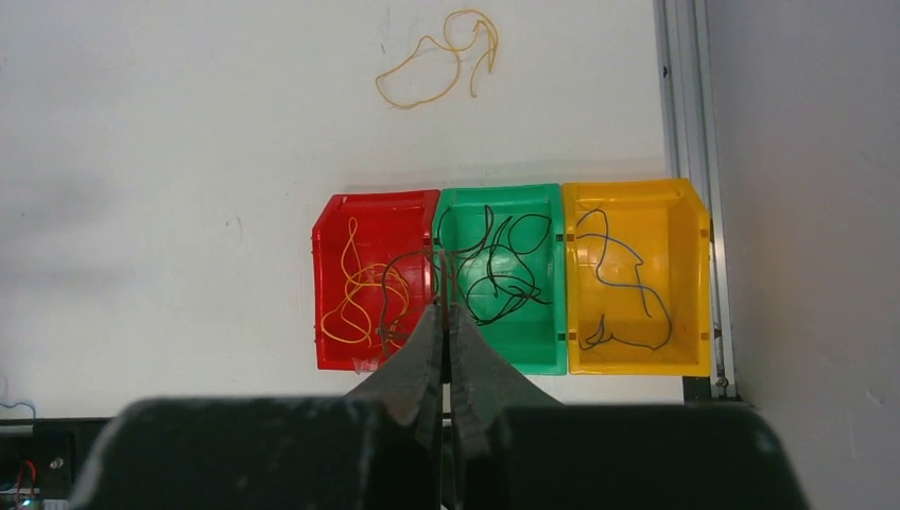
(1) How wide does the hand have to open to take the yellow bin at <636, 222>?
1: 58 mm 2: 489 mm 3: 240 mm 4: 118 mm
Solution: 4
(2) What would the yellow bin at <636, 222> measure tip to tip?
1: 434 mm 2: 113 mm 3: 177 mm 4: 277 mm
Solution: 3
